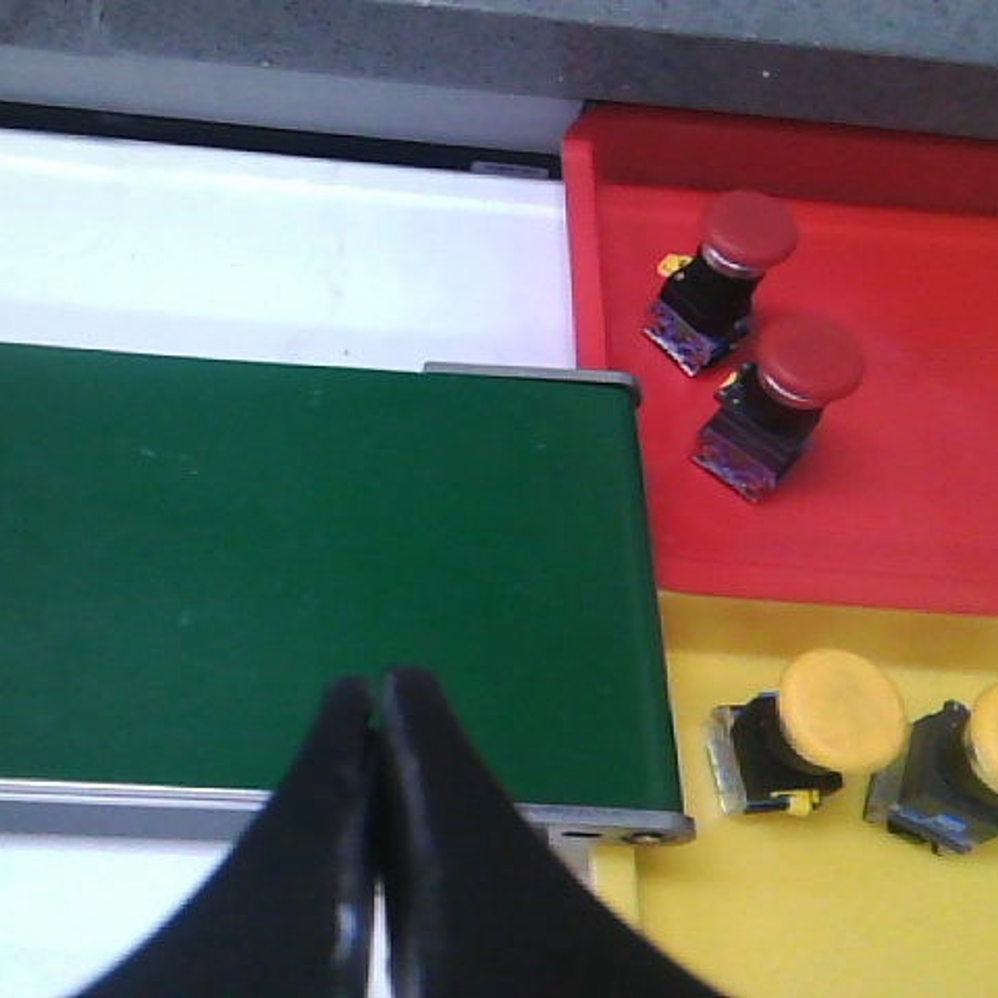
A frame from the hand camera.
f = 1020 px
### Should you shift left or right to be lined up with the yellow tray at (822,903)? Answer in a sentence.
To center on the yellow tray at (822,903), the arm must translate right.

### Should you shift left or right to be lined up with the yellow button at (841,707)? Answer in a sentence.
To center on the yellow button at (841,707), the arm must translate right.

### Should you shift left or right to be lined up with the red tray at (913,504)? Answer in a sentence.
To center on the red tray at (913,504), the arm must translate right.

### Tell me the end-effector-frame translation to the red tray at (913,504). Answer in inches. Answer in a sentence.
The hand-frame displacement from the fingertips to the red tray at (913,504) is 8.5 inches right, 3.5 inches down and 11.6 inches forward.

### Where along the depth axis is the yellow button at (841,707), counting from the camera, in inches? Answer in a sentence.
The distance from the camera to the yellow button at (841,707) is 11.8 inches.

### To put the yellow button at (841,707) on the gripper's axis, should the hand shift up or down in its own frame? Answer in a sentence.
To aim directly at the yellow button at (841,707), the end effector must shift, in its own frame, down.

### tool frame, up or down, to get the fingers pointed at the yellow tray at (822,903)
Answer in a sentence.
For pointing at the yellow tray at (822,903), the required vertical shift in the gripper's own frame is down.

